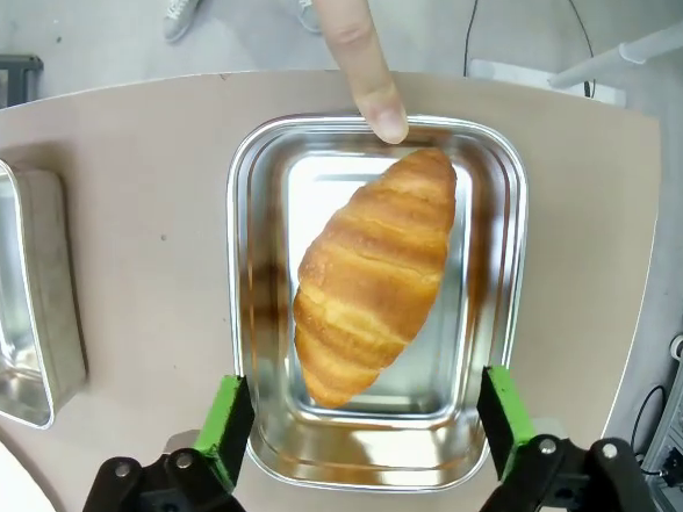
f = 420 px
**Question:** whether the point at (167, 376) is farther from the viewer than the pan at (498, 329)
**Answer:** Yes.

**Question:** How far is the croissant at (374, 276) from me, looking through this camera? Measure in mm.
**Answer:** Approximately 184 mm.

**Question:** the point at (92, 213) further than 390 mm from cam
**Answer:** No.

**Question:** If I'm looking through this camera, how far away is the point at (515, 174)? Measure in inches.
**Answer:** Approximately 6.4 in.

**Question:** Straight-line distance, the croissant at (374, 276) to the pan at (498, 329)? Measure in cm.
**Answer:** Approximately 6.3 cm.

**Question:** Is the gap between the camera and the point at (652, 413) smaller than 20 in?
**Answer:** No.

